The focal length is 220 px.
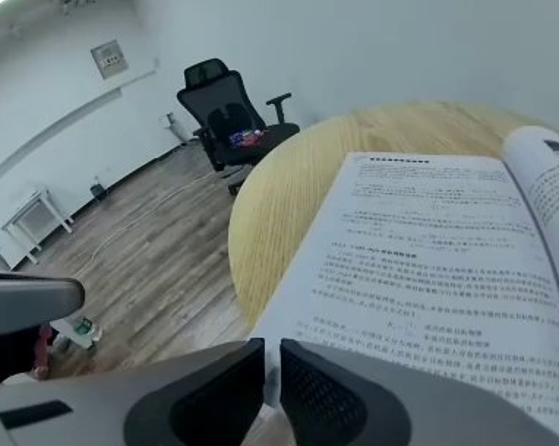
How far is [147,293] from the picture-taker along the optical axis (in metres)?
1.22

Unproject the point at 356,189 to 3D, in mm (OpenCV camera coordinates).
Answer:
(72, -32, 201)

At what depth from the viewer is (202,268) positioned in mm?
1261

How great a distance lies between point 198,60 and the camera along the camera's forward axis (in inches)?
92.99

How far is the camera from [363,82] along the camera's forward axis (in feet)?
4.64

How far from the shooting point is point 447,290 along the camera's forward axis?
0.345ft

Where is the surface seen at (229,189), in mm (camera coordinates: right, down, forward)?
(-418, -283, 1802)

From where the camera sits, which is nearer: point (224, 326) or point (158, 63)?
point (224, 326)

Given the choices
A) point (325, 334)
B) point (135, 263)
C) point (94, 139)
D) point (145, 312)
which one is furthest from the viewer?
point (94, 139)

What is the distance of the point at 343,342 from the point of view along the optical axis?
0.335 ft

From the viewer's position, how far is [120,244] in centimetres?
176.3

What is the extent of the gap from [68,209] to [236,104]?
3334mm

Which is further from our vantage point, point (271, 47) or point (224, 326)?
point (271, 47)

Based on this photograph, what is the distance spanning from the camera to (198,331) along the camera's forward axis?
3.088ft

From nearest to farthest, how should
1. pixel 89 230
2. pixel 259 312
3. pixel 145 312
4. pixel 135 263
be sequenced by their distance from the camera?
pixel 259 312, pixel 145 312, pixel 135 263, pixel 89 230

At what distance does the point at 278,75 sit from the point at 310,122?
0.53 m

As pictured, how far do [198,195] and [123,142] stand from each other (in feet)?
7.71

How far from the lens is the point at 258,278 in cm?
16.6

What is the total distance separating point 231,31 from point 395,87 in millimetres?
1653

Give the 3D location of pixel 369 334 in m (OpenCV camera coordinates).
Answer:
(0.047, 0.056, 0.102)

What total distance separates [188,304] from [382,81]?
1871 mm

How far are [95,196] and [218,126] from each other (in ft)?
9.49

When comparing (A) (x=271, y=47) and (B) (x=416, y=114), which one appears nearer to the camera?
(B) (x=416, y=114)
